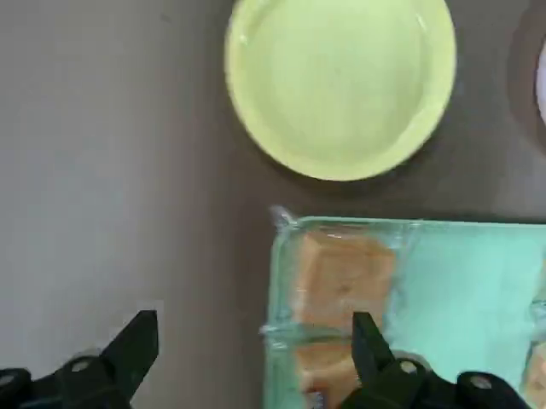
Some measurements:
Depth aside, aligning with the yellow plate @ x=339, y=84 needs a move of 61 millimeters to the right and 139 millimeters up.
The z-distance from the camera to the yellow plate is 278 millimeters.
